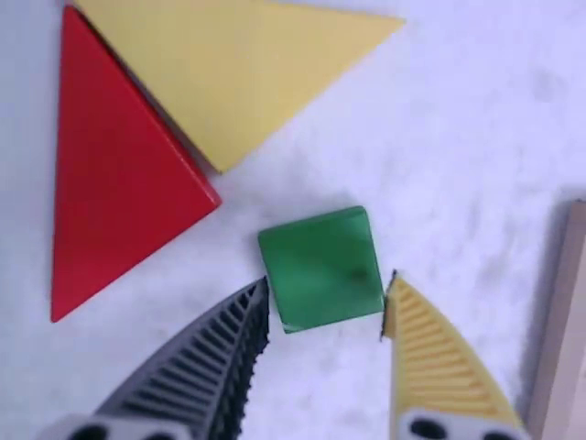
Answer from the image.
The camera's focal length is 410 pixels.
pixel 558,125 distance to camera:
13 centimetres
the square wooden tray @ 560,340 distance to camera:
14 centimetres
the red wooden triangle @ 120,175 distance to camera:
12 centimetres
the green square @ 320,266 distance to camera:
13 centimetres
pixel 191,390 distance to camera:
8 centimetres
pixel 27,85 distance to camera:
13 centimetres
